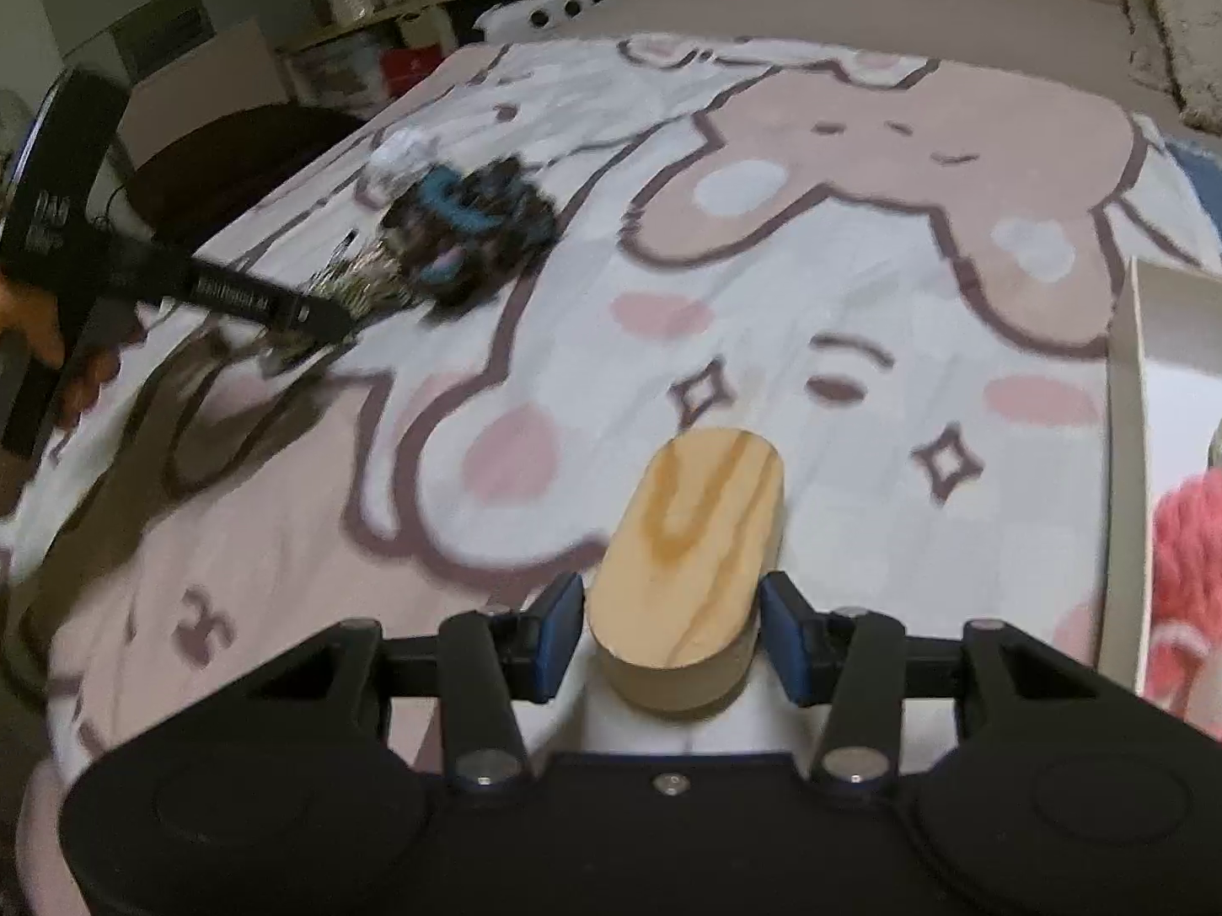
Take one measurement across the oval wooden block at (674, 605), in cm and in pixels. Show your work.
Real size: about 7.3 cm
Edge pixels: (648, 712), (719, 427)
Size in the image = sqrt((719 - 648)^2 + (712 - 427)^2) = 294 px
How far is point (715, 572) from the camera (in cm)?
13.5
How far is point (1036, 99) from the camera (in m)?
0.377
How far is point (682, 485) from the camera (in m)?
0.152
